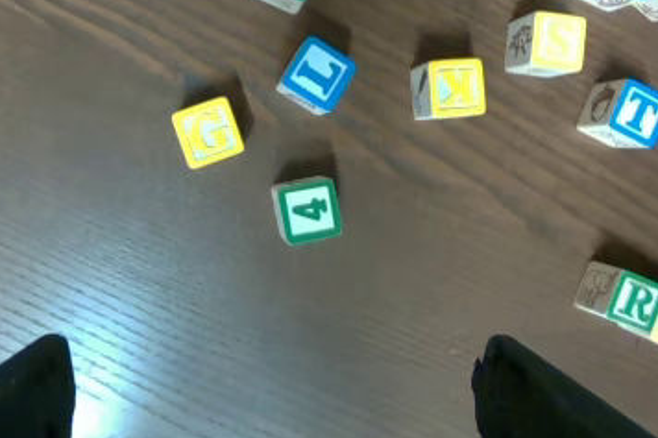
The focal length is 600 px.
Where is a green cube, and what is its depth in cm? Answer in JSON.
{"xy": [305, 202], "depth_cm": 31.4}
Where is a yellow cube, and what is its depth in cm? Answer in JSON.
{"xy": [206, 132], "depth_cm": 30.8}
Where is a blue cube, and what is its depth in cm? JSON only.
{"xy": [322, 71], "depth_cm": 31.4}
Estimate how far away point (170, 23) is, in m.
0.336
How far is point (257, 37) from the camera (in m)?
0.340
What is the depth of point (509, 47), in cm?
35.0
